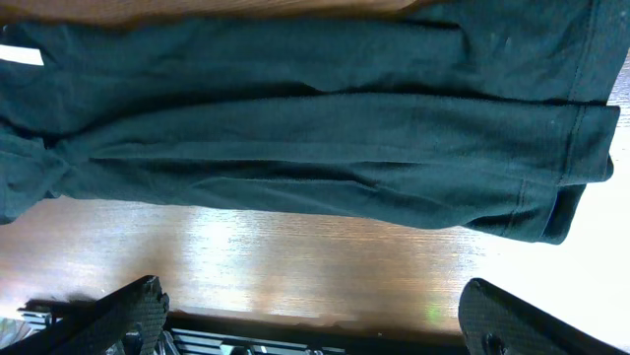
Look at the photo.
* **the tag at (25, 55) side relative to gripper (left/right):** left
* **lateral and vertical TCP move to the dark grey-green cloth garment at (425, 121) (mm; count right and up as positive):** 81, 11
* **the tag at (25, 55) ahead of fingertips along the gripper's axis (mm):** 251
* **sensor-to-dark grey-green cloth garment at (425, 121) distance (mm):** 231
* **up-down alignment to the tag at (25, 55), tool frame (mm; positive means up):** 50
